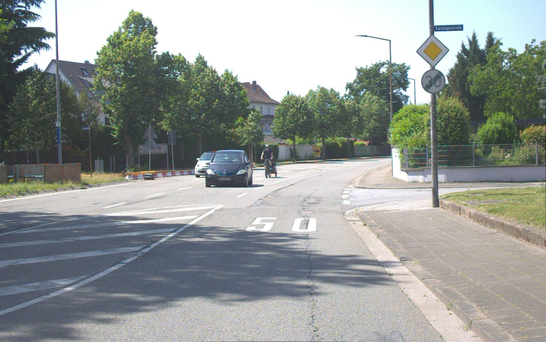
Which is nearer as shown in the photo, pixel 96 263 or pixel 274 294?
pixel 274 294

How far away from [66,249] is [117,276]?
3.78 metres

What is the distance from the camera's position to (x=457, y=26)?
23.8 meters

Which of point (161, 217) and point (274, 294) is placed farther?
point (161, 217)

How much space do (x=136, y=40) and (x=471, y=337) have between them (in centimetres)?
6058

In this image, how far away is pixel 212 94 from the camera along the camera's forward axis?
256ft

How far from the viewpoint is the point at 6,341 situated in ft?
26.5

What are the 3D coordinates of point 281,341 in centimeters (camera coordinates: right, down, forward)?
(8, 144, 814)

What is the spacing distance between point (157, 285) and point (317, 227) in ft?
31.6

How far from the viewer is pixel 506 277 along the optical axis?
1139 centimetres

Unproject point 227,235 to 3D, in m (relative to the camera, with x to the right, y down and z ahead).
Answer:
(-0.83, 1.30, 18.73)

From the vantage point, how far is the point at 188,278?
12156 millimetres

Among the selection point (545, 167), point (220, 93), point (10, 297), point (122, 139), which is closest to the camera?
point (10, 297)

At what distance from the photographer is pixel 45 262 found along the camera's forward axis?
13760 mm

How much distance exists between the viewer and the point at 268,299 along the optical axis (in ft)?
34.5

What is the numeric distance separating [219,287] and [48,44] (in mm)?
52798

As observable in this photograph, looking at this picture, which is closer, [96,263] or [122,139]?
[96,263]

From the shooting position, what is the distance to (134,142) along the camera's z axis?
6902 cm

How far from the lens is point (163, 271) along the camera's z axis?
42.2 feet

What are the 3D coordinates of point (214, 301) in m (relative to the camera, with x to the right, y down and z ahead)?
(-0.59, 1.39, 10.16)

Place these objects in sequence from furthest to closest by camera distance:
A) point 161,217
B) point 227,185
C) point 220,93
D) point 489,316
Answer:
point 220,93, point 227,185, point 161,217, point 489,316

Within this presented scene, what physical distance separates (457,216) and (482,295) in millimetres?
11566

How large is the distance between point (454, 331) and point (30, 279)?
5.54 m
